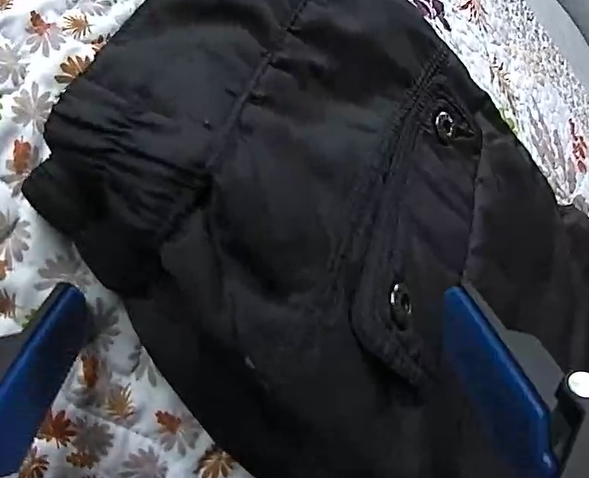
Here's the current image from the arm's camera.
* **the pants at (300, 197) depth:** 11.2 cm
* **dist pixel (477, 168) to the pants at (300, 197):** 10.7 cm
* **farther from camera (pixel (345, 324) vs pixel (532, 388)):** Pixel (345, 324)
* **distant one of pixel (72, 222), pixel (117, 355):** Pixel (117, 355)
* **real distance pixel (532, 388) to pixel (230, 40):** 10.9 cm
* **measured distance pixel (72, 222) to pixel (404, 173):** 10.3 cm
